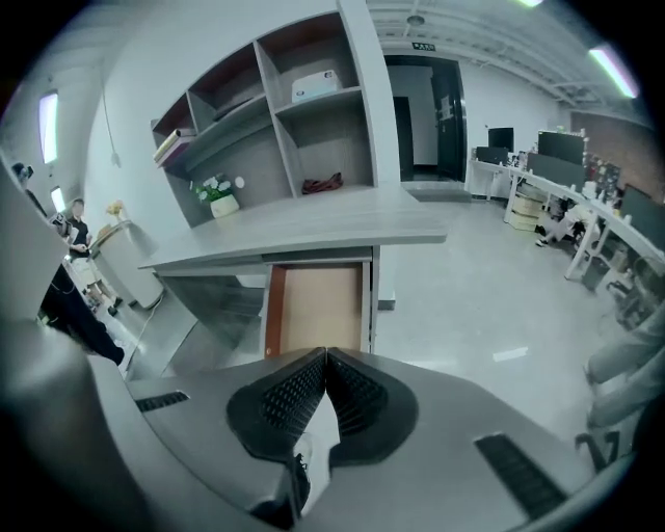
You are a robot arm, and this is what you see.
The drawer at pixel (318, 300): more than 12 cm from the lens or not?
yes
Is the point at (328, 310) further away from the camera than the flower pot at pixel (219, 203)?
no
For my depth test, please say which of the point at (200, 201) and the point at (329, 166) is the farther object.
the point at (200, 201)
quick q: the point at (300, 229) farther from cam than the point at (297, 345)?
no
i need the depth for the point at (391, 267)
roughly 69 cm
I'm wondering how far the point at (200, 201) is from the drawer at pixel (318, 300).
roughly 81 cm
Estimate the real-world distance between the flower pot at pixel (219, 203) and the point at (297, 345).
roughly 63 cm
